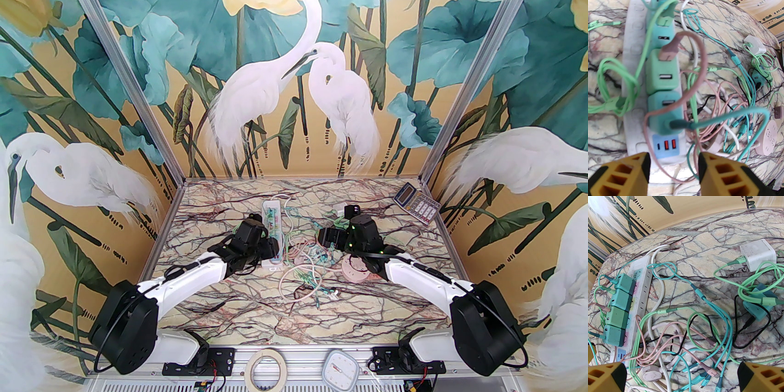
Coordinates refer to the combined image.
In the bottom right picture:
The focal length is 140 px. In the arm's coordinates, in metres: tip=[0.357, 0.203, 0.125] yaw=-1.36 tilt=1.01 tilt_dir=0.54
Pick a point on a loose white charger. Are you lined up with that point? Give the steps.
Loose white charger: pixel (758, 253)
Where the gripper would land if lowered straight down: (720, 357)
Gap right in the picture ≈ 0.091 m
Gap up in the picture ≈ 0.150 m
Picture right, in the arm's axes = (cos(yaw), sin(yaw)) = (cos(-1.36), sin(-1.36)) = (0.209, -0.978)
Picture up, in the arm's axes = (-sin(yaw), cos(yaw)) = (0.978, 0.209)
Move = gap right × picture right + gap up × picture up = 0.091 × (0.209, -0.978) + 0.150 × (0.978, 0.209) = (0.166, -0.058) m
Goal = tip + move = (0.357, 0.203) + (0.166, -0.058) = (0.523, 0.145) m
Distance to move = √(0.166² + (-0.058)²) = 0.176 m
Lined up (within 0.02 m)? 0.176 ≥ 0.02, so no
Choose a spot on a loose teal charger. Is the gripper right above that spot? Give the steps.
Loose teal charger: pixel (758, 309)
Where the gripper would land if lowered straight down: (720, 357)
Gap right in the picture ≈ 0.065 m
Gap up in the picture ≈ 0.061 m
Picture right, in the arm's axes = (cos(yaw), sin(yaw)) = (cos(-1.36), sin(-1.36)) = (0.209, -0.978)
Picture up, in the arm's axes = (-sin(yaw), cos(yaw)) = (0.978, 0.209)
Move = gap right × picture right + gap up × picture up = 0.065 × (0.209, -0.978) + 0.061 × (0.978, 0.209) = (0.073, -0.051) m
Goal = tip + move = (0.357, 0.203) + (0.073, -0.051) = (0.430, 0.152) m
Distance to move = √(0.073² + (-0.051)²) = 0.089 m
Lined up (within 0.02 m)? 0.089 ≥ 0.02, so no
